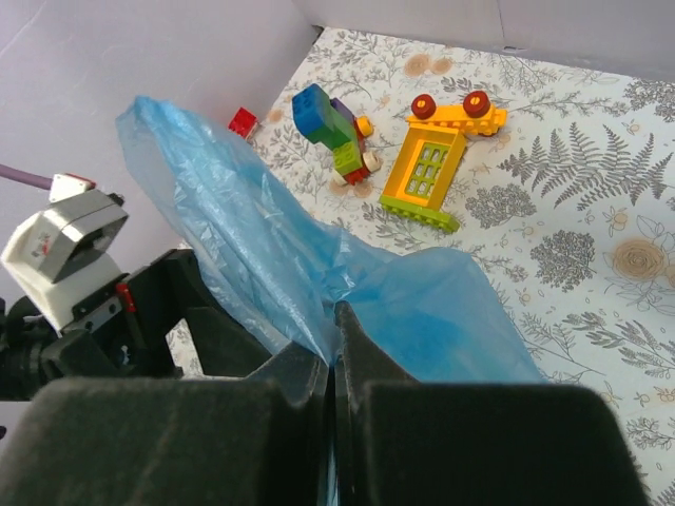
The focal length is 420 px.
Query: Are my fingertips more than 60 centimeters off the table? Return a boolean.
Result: false
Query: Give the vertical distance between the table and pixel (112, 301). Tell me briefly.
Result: Relative to the table, the height of pixel (112, 301) is 29.4 centimeters.
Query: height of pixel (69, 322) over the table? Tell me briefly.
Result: Pixel (69, 322) is 31.5 centimeters above the table.
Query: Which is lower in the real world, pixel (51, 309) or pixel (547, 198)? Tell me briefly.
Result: Of pixel (51, 309) and pixel (547, 198), pixel (547, 198) is lower.
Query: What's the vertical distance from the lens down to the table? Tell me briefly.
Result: The lens's height over the table is 43.3 centimeters.
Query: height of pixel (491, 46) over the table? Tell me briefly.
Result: Relative to the table, the height of pixel (491, 46) is 0.0 centimeters.
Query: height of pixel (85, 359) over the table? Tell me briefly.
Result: Relative to the table, the height of pixel (85, 359) is 31.8 centimeters.
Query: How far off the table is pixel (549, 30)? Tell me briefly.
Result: Relative to the table, the height of pixel (549, 30) is 3.5 centimeters.
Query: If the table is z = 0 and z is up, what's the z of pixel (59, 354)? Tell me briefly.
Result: Relative to the table, the height of pixel (59, 354) is 33.2 centimeters.
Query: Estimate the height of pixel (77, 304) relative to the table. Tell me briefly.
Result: Pixel (77, 304) is 31.3 centimeters above the table.
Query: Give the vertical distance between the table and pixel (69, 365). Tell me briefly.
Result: Relative to the table, the height of pixel (69, 365) is 32.7 centimeters.
